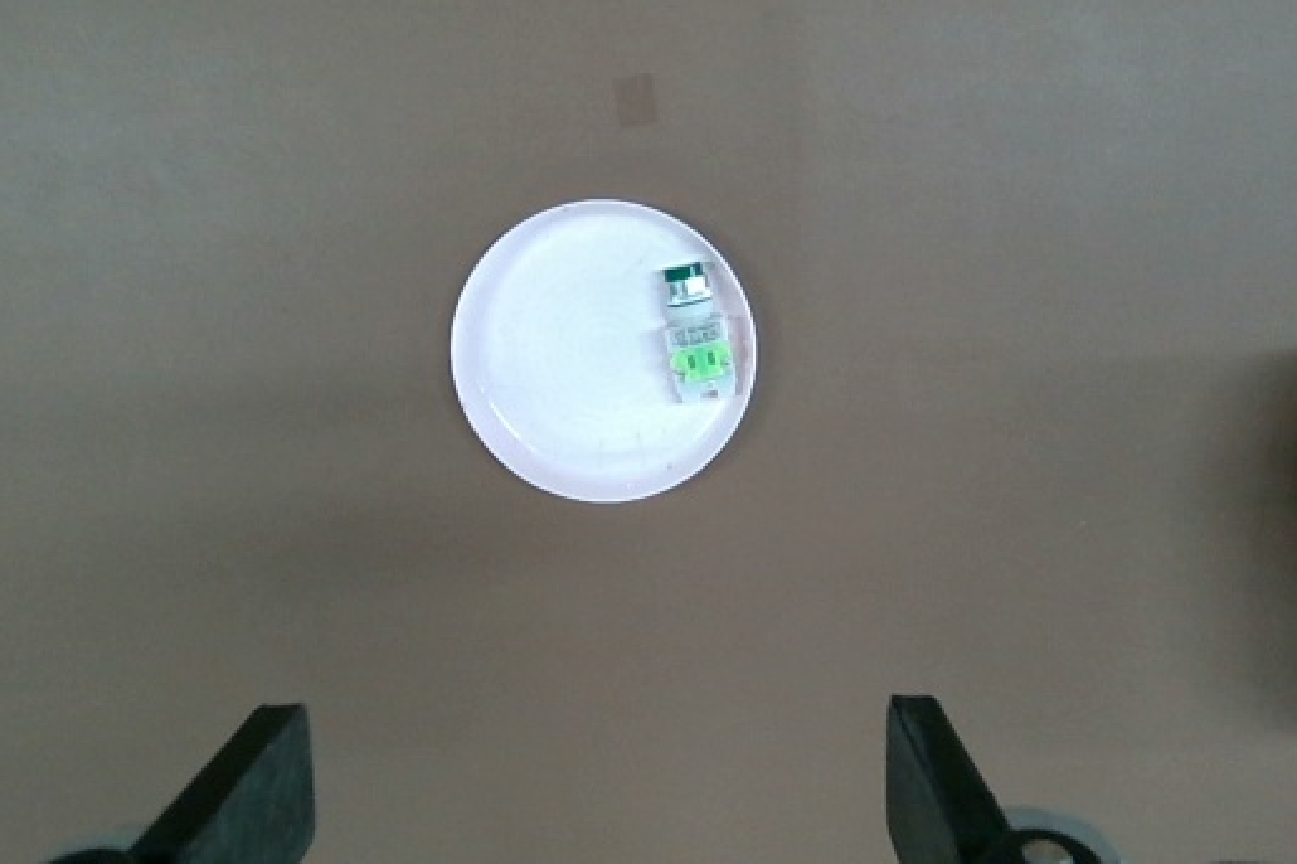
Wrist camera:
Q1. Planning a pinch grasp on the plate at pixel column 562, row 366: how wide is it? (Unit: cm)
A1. 18.4 centimetres

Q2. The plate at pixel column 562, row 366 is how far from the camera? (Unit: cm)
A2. 60.5 centimetres

